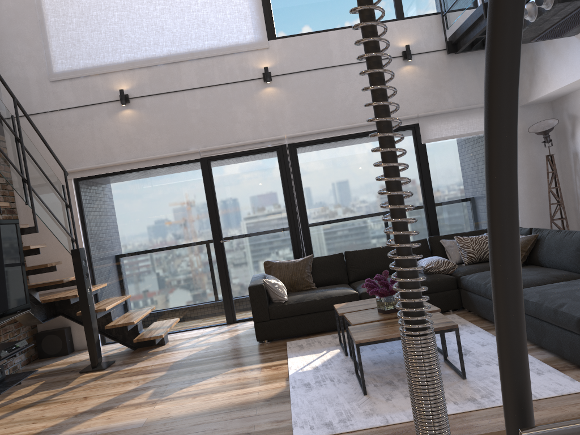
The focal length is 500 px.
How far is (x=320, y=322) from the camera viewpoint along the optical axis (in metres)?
4.87

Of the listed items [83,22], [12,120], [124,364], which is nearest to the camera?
[12,120]

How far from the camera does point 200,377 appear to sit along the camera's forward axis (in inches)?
162

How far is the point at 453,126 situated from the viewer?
20.0 ft

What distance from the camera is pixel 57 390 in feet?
14.5

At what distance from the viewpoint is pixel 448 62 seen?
20.0 feet

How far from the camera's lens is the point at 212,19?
599 cm

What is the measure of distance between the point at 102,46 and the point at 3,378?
4.00m

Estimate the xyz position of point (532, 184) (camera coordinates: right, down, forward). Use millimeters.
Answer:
(2956, -499, 6130)

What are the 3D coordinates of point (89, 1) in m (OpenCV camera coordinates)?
(-2.37, -2.65, 5.96)

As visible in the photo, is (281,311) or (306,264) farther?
(306,264)

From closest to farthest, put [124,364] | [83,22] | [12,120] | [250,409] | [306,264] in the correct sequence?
[250,409] → [12,120] → [124,364] → [306,264] → [83,22]

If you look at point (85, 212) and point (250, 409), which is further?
point (85, 212)

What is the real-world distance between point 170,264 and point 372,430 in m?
3.98

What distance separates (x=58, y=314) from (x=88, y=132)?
215 cm

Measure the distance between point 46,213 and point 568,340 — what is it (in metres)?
4.30

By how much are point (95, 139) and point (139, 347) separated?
251 centimetres

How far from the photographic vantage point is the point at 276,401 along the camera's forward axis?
3.31 m

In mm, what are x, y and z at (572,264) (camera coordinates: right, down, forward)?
(2303, 322, 4088)

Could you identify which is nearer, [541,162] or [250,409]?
[250,409]

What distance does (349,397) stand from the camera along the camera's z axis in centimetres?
315

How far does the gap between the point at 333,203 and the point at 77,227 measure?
310cm

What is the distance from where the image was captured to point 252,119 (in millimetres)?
6035
